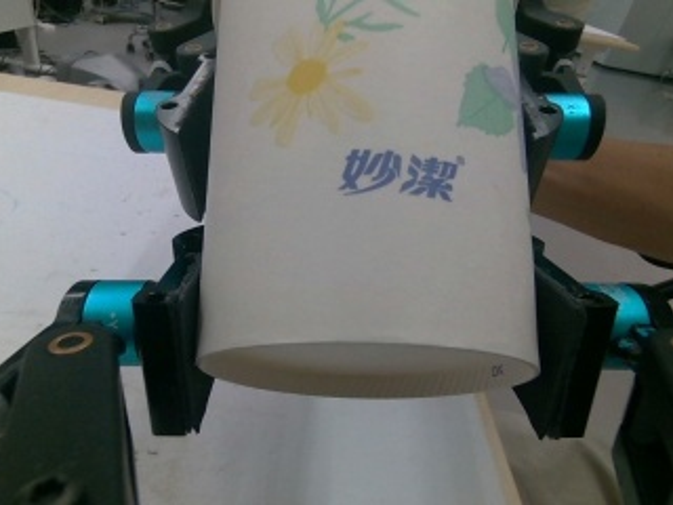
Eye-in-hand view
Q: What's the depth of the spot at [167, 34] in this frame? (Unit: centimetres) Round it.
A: ~13 centimetres
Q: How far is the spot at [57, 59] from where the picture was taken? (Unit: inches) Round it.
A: ~94 inches
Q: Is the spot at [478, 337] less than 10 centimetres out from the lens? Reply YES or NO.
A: YES
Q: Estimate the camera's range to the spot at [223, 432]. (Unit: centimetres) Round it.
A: ~20 centimetres
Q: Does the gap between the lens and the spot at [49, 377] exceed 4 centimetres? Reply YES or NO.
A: YES
